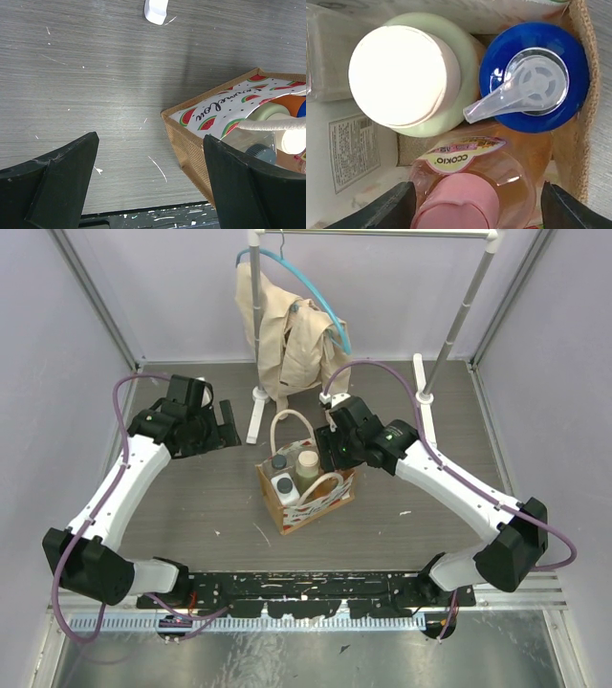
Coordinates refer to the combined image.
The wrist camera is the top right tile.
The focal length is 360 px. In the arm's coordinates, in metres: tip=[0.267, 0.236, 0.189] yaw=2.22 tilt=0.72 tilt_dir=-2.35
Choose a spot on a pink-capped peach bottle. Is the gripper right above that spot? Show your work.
Pink-capped peach bottle: at (454, 224)
Going straight down, the gripper lands at: (477, 190)
Error right in the image ≈ -0.004 m
Error up in the image ≈ -0.004 m
Image right, in the arm's axes = (cos(yaw), sin(yaw)) = (cos(2.22), sin(2.22)) = (-0.605, 0.797)
Image up, in the arm's axes = (-sin(yaw), cos(yaw)) = (-0.797, -0.605)
Move = error right × image right + error up × image up = -0.004 × (-0.605, 0.797) + (-0.004) × (-0.797, -0.605) = (0.006, -0.001) m
New position = tip + move = (0.267, 0.236) + (0.006, -0.001) = (0.273, 0.235) m
Length of the move = √(0.006² + (-0.001)²) = 0.006 m
Lined up (within 0.02 m)? 0.006 < 0.02, so yes
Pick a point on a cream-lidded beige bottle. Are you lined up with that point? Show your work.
Cream-lidded beige bottle: at (405, 75)
Going straight down, the gripper lands at: (477, 190)
Error right in the image ≈ -0.036 m
Error up in the image ≈ 0.049 m
Image right, in the arm's axes = (cos(yaw), sin(yaw)) = (cos(2.22), sin(2.22)) = (-0.605, 0.797)
Image up, in the arm's axes = (-sin(yaw), cos(yaw)) = (-0.797, -0.605)
Move = error right × image right + error up × image up = -0.036 × (-0.605, 0.797) + 0.049 × (-0.797, -0.605) = (-0.017, -0.058) m
New position = tip + move = (0.267, 0.236) + (-0.017, -0.058) = (0.250, 0.178) m
Length of the move = √((-0.017)² + (-0.058)²) = 0.060 m
Lined up (within 0.02 m)? 0.060 ≥ 0.02, so no
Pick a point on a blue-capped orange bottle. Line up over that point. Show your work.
Blue-capped orange bottle: at (533, 77)
Going straight down, the gripper lands at: (477, 190)
Error right in the image ≈ 0.022 m
Error up in the image ≈ 0.047 m
Image right, in the arm's axes = (cos(yaw), sin(yaw)) = (cos(2.22), sin(2.22)) = (-0.605, 0.797)
Image up, in the arm's axes = (-sin(yaw), cos(yaw)) = (-0.797, -0.605)
Move = error right × image right + error up × image up = 0.022 × (-0.605, 0.797) + 0.047 × (-0.797, -0.605) = (-0.051, -0.011) m
New position = tip + move = (0.267, 0.236) + (-0.051, -0.011) = (0.216, 0.225) m
Length of the move = √((-0.051)² + (-0.011)²) = 0.052 m
Lined up before moving (within 0.02 m)? 0.052 ≥ 0.02, so no
